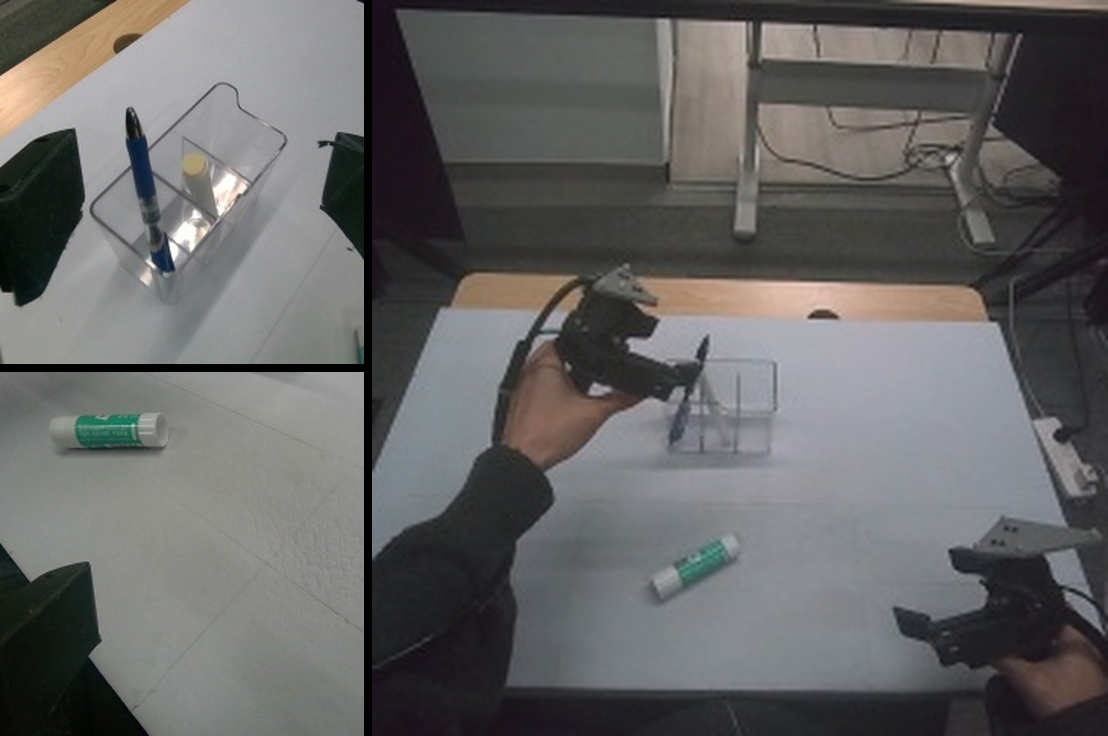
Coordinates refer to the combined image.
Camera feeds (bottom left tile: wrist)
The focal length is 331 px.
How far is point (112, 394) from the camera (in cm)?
31.8
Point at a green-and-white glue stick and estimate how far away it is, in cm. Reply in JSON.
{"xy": [109, 431], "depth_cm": 25.5}
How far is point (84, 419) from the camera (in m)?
0.261
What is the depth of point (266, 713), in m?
0.158
